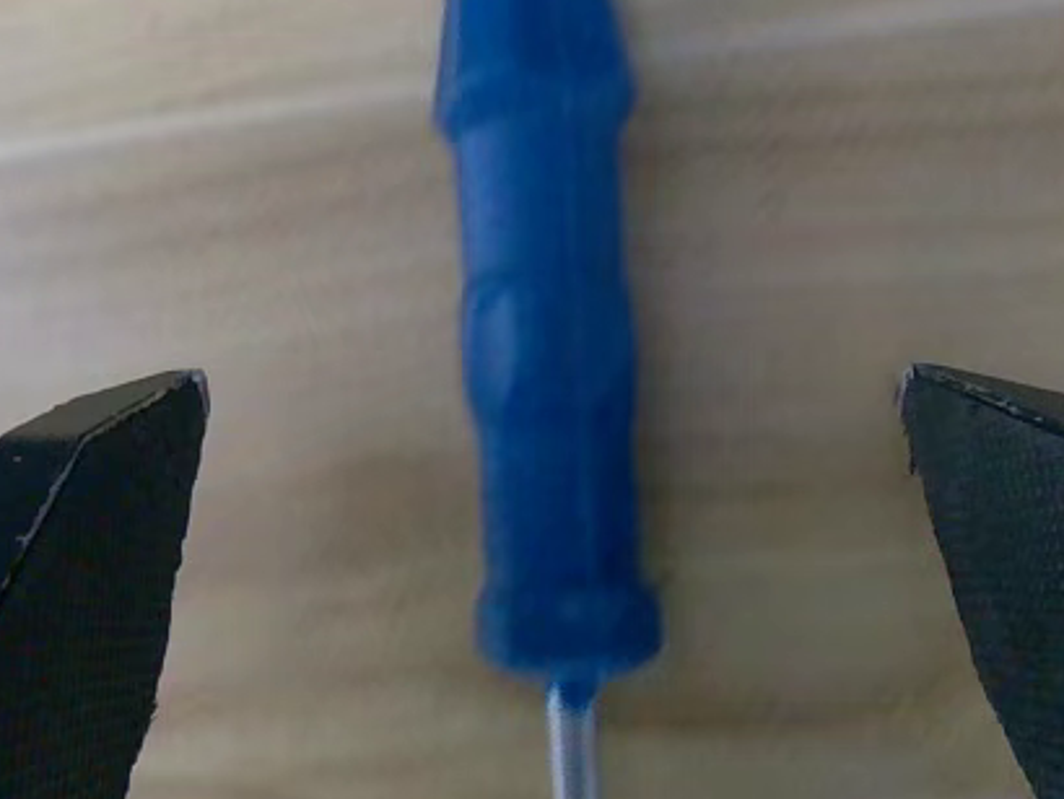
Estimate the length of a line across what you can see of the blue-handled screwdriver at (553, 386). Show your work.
Real size ≈ 1.7 cm
Opposite edges: (465, 391), (633, 382)
Size in the image = √((633 − 465)² + (391 − 382)²) = 168 px
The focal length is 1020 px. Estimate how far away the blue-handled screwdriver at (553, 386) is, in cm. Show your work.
Distance = focal length × real size ÷ size in the image = 1020 × 1.7 ÷ 168 = 10.3 cm
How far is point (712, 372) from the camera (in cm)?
10.8
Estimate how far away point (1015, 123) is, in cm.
10.6
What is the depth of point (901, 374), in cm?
10.4
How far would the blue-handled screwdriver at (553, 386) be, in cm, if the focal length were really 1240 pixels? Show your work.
Distance = focal length × real size ÷ size in the image = 1240 × 1.7 ÷ 168 = 12.5 cm
